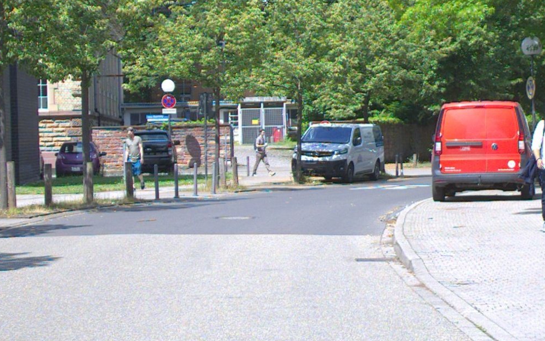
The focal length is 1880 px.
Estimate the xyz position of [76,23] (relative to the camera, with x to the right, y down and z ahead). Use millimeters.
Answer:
(-3561, -2648, 34099)

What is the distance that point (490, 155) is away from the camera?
110 feet

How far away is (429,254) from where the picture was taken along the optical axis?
815 inches

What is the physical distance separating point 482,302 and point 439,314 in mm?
963

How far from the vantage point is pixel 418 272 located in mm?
19595

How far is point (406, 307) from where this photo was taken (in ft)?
52.3

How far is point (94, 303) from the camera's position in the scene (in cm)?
1638

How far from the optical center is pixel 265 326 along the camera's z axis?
47.1ft

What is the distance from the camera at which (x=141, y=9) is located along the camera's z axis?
129ft

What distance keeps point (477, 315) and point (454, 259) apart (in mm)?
4965

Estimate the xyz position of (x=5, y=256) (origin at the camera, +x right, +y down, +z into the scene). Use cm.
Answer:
(-327, 104, 2308)

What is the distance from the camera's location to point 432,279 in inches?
744

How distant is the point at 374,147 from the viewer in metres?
61.0

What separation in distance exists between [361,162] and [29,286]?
41616 mm

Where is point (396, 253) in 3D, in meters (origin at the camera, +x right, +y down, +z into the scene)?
(1.50, 0.99, 22.61)

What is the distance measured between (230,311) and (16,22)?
2020cm
